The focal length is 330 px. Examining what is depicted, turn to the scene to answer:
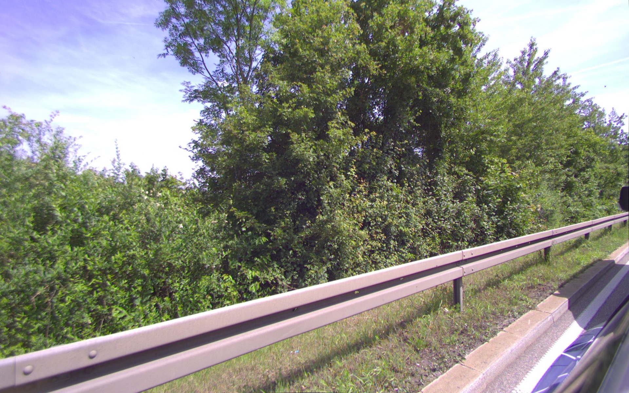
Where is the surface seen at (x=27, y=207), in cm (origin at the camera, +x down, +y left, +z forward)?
(15, 292, 336)

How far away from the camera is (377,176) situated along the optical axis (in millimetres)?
6872

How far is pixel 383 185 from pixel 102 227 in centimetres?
528

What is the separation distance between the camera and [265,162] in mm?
5319

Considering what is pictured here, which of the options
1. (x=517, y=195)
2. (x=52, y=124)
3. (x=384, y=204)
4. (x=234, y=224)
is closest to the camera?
(x=52, y=124)

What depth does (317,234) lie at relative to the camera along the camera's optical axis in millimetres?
5434

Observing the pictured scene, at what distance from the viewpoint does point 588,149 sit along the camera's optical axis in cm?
1991

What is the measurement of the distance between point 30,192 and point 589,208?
22250mm

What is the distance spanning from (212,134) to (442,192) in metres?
5.83

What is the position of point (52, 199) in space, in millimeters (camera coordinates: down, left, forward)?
(70, 2873, 3621)

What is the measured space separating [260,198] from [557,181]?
54.6 feet

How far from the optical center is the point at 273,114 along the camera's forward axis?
5.35 metres

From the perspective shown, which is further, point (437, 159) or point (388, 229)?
point (437, 159)

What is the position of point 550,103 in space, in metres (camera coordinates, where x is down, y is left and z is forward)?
(-3.52, -9.89, 13.39)

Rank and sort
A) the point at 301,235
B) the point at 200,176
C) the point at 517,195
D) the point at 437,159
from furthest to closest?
1. the point at 517,195
2. the point at 437,159
3. the point at 200,176
4. the point at 301,235

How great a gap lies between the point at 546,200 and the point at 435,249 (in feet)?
23.3

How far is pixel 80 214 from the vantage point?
12.2 ft

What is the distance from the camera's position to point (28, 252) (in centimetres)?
320

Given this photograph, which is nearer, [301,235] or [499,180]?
[301,235]

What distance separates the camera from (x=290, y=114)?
16.5ft

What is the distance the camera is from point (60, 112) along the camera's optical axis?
4.60 meters

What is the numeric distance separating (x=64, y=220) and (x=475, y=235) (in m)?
9.13

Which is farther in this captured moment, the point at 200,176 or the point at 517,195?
the point at 517,195
